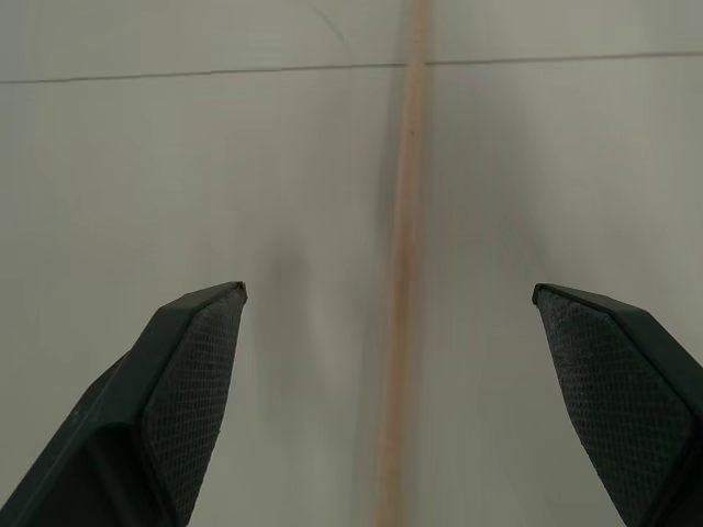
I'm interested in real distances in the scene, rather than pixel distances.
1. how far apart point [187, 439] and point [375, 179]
About 9.7 cm.
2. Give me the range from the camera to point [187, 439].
Roughly 6.8 cm from the viewpoint.
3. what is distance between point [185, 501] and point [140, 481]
roughly 1.0 cm
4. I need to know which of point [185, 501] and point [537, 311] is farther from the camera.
Probably point [537, 311].
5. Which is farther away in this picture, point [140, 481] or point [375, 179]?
Point [375, 179], I'd say.
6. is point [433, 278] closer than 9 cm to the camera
no
